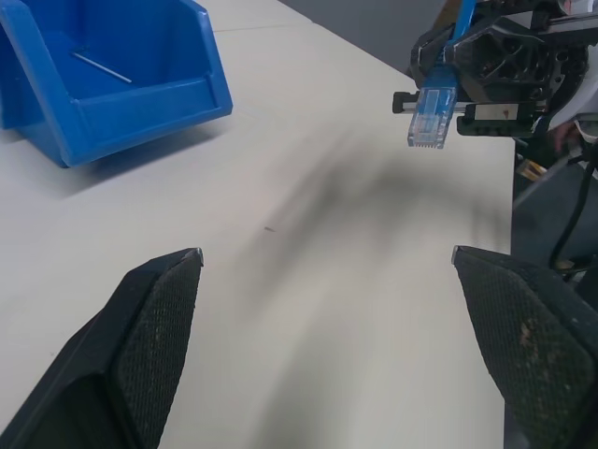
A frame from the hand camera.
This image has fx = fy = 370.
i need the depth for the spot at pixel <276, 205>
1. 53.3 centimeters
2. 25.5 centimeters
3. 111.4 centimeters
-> 2
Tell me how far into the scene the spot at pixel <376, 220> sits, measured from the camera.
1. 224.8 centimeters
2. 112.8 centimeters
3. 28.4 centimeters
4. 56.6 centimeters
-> 3
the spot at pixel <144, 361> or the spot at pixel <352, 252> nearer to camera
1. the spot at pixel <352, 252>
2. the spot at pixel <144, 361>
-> 2
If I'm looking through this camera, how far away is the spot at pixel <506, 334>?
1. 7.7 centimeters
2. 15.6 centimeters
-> 1
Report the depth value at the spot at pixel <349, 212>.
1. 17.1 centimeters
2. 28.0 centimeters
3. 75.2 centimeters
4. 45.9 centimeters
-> 2
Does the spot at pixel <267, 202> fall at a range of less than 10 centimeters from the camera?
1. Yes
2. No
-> 2
